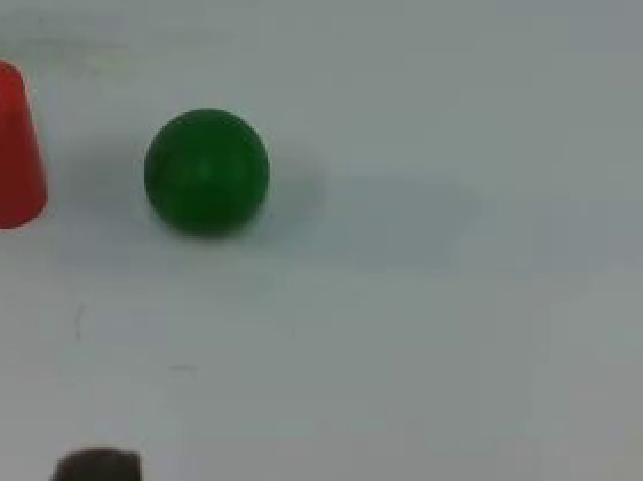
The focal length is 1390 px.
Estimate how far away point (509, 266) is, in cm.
47.4
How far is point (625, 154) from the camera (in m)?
0.505
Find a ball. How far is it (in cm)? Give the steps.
Pixel: (207, 170)
Edges: (207, 108), (207, 234)
Size in pixels = 234 - 108 = 126 px
Actual size: about 4.3 cm
Depth = focal length * actual size / size in pixels = 1390 * 4.3 / 126 = 47.4 cm
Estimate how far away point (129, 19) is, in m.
0.560
